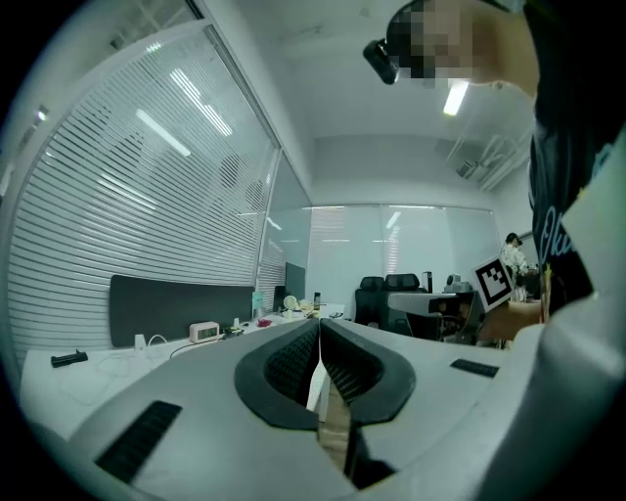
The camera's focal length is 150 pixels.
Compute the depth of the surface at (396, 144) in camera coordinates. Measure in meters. 2.412 m
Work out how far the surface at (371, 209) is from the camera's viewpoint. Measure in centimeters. 234.7 cm
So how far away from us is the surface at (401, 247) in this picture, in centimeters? 211.9 cm
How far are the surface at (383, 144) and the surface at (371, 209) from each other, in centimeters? 154.8 cm
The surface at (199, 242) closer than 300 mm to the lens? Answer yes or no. No
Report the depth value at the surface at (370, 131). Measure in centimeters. 241.9 cm
